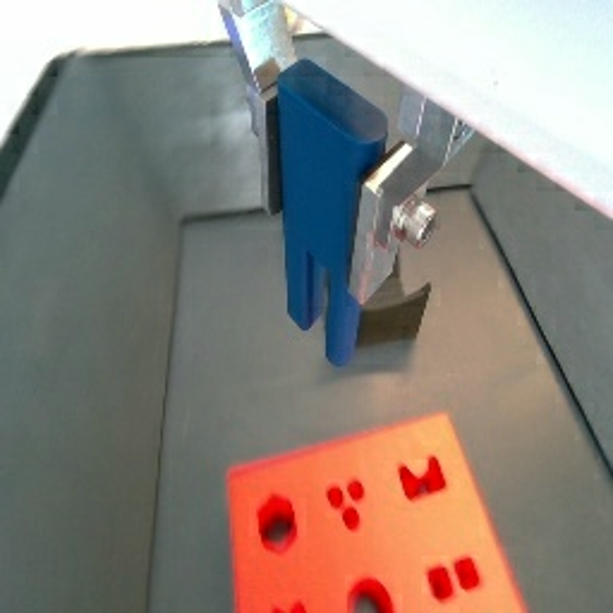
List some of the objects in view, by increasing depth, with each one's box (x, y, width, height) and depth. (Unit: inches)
- dark curved plastic part: [278, 60, 110, 306]; 4.5 in
- red board with holes: [230, 414, 297, 199]; 13.3 in

